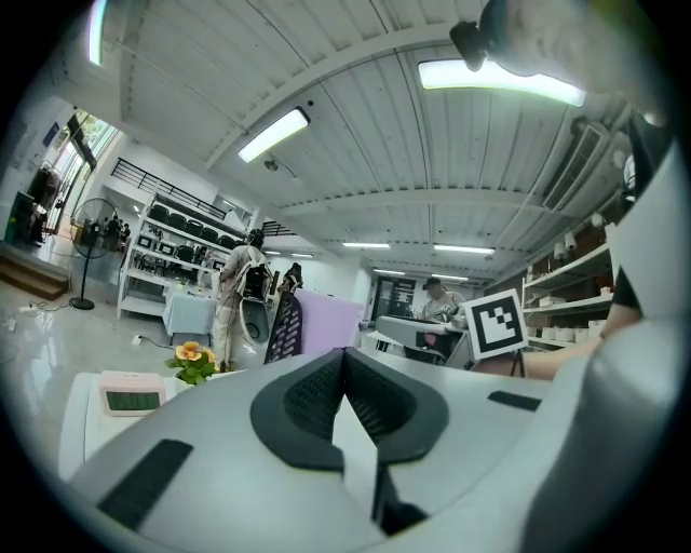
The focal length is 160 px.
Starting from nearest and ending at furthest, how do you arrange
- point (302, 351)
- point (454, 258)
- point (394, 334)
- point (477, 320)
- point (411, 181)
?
point (477, 320)
point (394, 334)
point (302, 351)
point (411, 181)
point (454, 258)

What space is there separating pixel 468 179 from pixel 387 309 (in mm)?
4619

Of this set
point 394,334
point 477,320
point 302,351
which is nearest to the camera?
point 477,320

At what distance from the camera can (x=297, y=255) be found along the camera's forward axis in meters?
5.848

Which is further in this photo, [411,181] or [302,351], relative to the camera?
[411,181]

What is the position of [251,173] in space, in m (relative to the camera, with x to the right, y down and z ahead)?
(-1.685, -1.790, 2.509)

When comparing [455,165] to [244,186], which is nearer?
[455,165]

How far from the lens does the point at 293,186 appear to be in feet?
9.148

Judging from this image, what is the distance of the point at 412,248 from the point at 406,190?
2169mm

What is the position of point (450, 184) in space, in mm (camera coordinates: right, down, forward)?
(1500, -1196, 1857)

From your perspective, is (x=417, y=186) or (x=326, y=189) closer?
(x=417, y=186)

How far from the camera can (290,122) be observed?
1.155m

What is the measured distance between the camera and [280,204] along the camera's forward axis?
3.560 m

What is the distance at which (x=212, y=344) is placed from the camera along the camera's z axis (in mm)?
1744

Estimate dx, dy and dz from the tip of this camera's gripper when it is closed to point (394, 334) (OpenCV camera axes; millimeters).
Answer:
(63, 34, 98)

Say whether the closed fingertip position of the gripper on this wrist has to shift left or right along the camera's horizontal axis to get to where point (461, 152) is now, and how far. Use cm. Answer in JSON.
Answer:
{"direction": "right", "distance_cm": 133.1}

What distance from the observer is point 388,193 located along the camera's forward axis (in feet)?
7.900

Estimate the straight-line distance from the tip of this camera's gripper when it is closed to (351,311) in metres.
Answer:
0.314

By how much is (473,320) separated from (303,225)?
15.271 feet

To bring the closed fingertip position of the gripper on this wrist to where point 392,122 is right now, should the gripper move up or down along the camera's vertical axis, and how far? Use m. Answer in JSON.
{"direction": "up", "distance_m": 1.581}

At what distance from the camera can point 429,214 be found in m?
2.677

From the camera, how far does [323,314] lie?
0.444 metres

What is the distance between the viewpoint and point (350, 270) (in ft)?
16.563

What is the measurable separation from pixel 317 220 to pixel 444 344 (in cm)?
414.0

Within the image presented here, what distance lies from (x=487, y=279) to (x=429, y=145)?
5.030m

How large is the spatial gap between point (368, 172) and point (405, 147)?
0.663 m

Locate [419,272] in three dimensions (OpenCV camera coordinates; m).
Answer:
(2.510, 0.079, 5.018)
